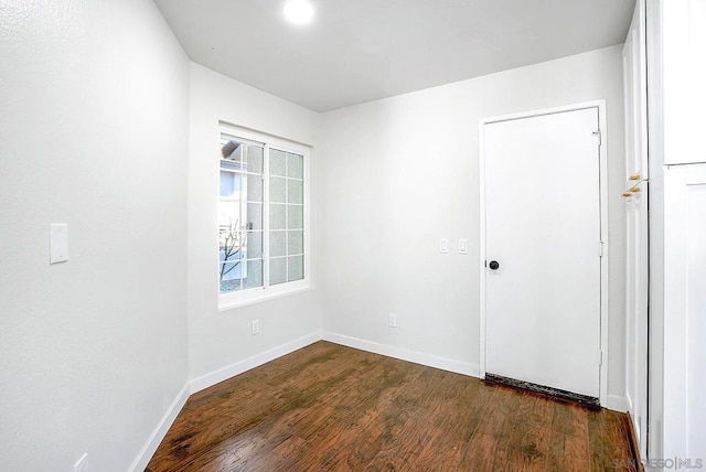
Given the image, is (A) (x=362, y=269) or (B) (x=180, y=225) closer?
(B) (x=180, y=225)

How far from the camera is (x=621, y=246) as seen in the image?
7.66 ft

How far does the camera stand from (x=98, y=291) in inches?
56.6

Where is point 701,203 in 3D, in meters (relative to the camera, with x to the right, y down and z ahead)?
(1.37, -0.13, 1.33)

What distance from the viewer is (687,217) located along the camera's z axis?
4.43 feet

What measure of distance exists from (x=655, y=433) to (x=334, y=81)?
3.08 m

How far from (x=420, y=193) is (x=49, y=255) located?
2.68 metres

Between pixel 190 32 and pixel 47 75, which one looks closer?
pixel 47 75

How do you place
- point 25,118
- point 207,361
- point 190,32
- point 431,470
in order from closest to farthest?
point 25,118 < point 431,470 < point 190,32 < point 207,361

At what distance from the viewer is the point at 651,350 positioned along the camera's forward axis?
158cm

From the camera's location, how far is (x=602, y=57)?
239 centimetres

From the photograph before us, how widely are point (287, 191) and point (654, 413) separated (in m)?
3.22

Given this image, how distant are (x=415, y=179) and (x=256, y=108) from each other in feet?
5.33

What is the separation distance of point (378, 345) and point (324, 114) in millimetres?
2610

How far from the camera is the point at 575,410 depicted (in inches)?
92.5

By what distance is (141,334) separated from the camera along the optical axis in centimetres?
183

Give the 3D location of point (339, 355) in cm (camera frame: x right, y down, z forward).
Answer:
(-14, 121, 340)

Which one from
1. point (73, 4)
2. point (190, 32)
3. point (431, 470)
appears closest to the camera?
point (73, 4)

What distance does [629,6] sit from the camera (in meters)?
1.93

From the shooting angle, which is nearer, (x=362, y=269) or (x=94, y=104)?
(x=94, y=104)

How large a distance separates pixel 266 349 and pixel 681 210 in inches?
121

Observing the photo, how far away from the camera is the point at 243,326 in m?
3.00

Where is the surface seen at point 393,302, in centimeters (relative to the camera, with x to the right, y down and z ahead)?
(40, 67, 338)
